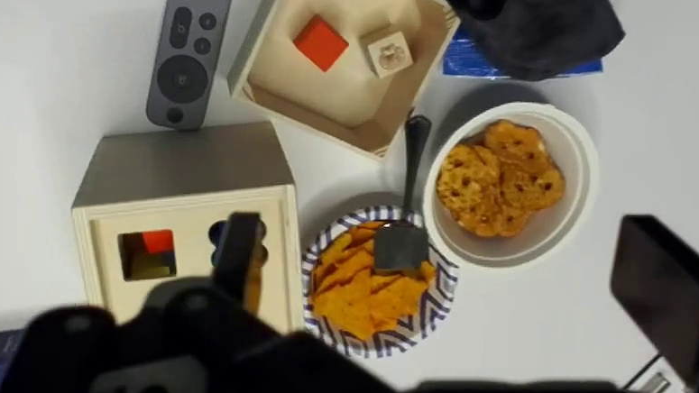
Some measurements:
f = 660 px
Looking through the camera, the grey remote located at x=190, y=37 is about 0.503 metres away.
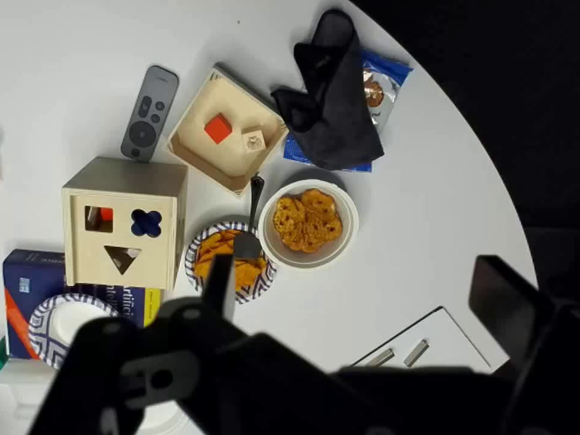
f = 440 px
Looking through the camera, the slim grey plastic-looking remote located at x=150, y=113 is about 0.635 metres away.
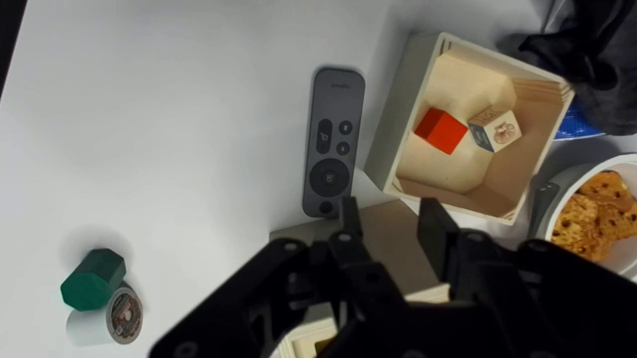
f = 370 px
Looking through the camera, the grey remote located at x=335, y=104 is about 0.331 metres away.
